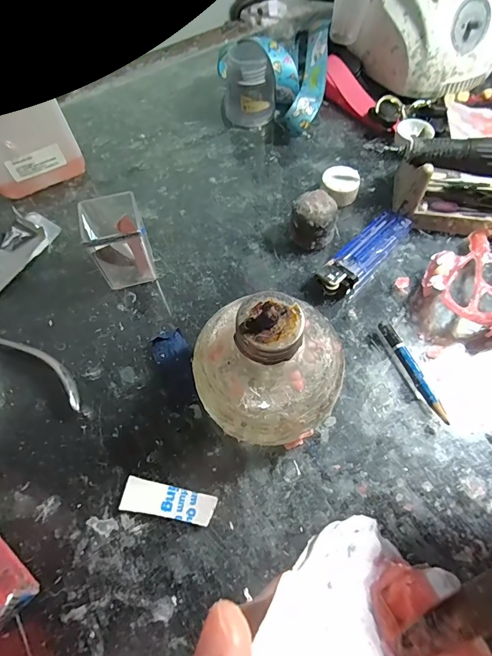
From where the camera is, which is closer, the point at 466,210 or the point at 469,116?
the point at 466,210

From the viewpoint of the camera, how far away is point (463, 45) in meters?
0.325

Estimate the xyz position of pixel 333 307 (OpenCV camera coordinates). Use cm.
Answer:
(5.7, -1.4, 25.2)

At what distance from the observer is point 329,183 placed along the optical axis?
287 millimetres

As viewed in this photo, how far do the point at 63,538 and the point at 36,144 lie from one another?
0.863 feet

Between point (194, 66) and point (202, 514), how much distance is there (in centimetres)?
41.3

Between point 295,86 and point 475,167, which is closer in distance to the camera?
point 475,167

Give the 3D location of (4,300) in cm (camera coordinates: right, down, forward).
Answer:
(-16.4, -1.9, 26.5)

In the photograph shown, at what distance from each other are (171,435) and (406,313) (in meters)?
0.162

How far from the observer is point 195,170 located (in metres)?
0.323

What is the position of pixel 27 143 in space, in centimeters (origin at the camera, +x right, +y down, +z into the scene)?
(-15.8, -13.3, 28.1)

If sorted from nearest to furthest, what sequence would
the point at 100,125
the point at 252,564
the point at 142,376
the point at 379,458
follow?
the point at 252,564 < the point at 379,458 < the point at 142,376 < the point at 100,125

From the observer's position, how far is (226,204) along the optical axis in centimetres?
30.3

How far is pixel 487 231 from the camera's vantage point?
0.868 feet

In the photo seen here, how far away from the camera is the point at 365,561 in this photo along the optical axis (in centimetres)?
10.0

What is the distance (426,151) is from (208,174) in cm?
16.2

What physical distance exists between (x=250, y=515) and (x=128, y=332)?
0.428 feet

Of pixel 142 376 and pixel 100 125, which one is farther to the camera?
pixel 100 125

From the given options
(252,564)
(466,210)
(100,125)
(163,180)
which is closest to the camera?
(252,564)

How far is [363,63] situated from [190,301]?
0.293 metres

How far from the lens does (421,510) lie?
0.640 feet

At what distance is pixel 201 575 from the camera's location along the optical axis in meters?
0.184

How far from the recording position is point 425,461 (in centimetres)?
20.5
